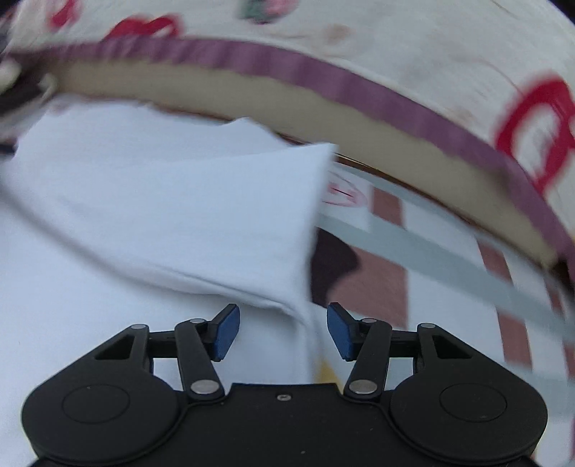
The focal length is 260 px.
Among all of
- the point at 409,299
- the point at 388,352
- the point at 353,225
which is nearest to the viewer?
the point at 388,352

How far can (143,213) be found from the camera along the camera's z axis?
187 millimetres

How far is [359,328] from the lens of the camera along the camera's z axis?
0.096 meters

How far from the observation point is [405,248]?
0.887 ft

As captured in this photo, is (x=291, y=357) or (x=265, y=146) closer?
(x=291, y=357)

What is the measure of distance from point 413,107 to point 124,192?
1.140 ft

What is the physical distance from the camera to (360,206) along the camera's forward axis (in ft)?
0.990

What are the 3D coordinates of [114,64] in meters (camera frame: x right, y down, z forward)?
(-0.318, -0.349, 0.346)

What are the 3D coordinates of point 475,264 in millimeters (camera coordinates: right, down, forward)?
(257, 23, 287)

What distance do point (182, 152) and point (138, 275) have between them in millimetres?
190

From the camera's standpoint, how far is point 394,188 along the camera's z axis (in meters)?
0.354

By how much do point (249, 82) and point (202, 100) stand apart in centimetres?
8.9

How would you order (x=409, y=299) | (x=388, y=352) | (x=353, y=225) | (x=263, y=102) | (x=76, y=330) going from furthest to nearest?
1. (x=263, y=102)
2. (x=353, y=225)
3. (x=409, y=299)
4. (x=76, y=330)
5. (x=388, y=352)

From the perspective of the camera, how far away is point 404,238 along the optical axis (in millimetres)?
281

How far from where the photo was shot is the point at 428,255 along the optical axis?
271 millimetres

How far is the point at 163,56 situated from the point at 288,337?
0.449m

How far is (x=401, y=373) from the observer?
156mm

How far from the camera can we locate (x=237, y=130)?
345 millimetres

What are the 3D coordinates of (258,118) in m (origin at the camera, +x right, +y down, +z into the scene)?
(-0.034, -0.194, 0.369)

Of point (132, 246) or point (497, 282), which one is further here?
point (497, 282)

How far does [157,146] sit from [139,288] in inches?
8.52

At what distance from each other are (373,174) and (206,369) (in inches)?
14.85

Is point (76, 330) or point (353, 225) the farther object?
point (353, 225)
